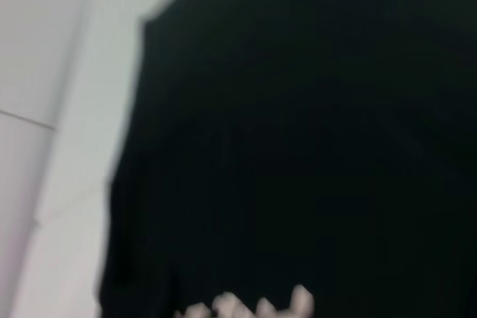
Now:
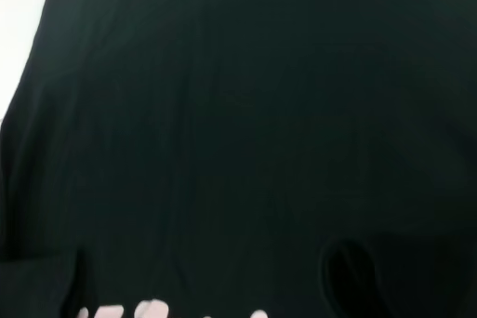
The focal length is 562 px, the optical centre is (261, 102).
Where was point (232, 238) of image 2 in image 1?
[275, 235]
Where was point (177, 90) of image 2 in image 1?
[228, 128]
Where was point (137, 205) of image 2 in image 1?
[207, 223]
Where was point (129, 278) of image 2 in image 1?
[207, 280]
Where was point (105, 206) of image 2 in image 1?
[185, 228]
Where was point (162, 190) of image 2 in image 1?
[223, 207]
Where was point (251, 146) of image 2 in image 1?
[282, 162]
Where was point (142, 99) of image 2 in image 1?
[204, 140]
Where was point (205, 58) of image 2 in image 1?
[246, 98]
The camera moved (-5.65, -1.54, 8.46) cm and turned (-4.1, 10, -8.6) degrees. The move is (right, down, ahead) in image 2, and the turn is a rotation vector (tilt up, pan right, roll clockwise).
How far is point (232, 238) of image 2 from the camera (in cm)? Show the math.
Same point in image 1: (275, 235)
Lens distortion: small
With the camera's turn undone = (275, 235) rotated by (4.1, -10, 8.6) degrees = (160, 188)
Shift in x = 160 − 232 = -72 px
Pixels from centre = 160 − 261 = -101 px
Depth = (focal length × move right − pixels from centre × move ahead) / shift = (562 × (-5.65) − (-101) × 8.46) / (-72) = (-3175.3 − (-854.46)) / (-72) = -2320.84 / (-72) = 32.2 cm
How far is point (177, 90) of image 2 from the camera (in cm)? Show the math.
Same point in image 1: (228, 128)
Lens distortion: small
With the camera's turn undone = (228, 128) rotated by (4.1, -10, 8.6) degrees = (127, 75)
Shift in x = 127 − 177 = -50 px
Pixels from centre = 127 − 261 = -134 px
Depth = (focal length × move right − pixels from centre × move ahead) / shift = (562 × (-5.65) − (-134) × 8.46) / (-50) = (-3175.3 − (-1133.64)) / (-50) = -2041.66 / (-50) = 40.8 cm
